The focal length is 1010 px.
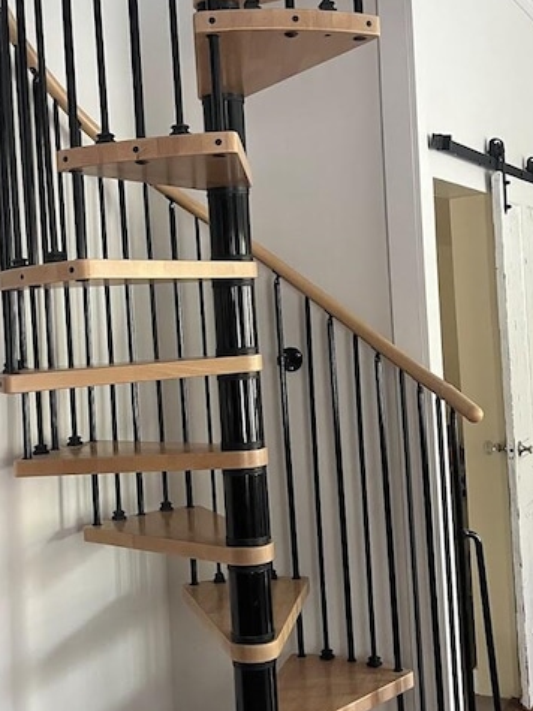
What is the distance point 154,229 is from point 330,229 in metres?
0.61

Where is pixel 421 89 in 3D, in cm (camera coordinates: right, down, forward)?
(48, -82, 308)

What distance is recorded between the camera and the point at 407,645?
10.3 ft

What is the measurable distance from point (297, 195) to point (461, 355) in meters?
1.19

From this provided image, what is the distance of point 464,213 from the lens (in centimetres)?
404

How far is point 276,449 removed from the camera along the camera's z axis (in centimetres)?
330

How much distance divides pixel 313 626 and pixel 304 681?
374mm

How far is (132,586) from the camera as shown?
129 inches

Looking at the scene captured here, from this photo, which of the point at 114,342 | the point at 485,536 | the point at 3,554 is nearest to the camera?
the point at 3,554

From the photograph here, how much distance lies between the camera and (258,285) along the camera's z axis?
324 cm

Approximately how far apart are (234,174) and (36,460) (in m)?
0.85

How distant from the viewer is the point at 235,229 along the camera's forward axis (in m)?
2.43

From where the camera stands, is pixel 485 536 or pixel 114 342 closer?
pixel 114 342

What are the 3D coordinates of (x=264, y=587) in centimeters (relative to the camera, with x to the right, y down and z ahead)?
(-1, 54, 243)

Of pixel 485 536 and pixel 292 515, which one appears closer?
pixel 292 515

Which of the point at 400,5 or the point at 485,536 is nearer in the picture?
the point at 400,5

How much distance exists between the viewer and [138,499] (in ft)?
10.4

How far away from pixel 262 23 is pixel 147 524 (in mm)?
1412

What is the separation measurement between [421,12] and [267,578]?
1812 mm

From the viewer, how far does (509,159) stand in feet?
13.6

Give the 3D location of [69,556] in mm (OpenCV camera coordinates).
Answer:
(-578, 585, 2987)

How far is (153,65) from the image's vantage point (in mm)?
3425

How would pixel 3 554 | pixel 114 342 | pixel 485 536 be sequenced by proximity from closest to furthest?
pixel 3 554
pixel 114 342
pixel 485 536
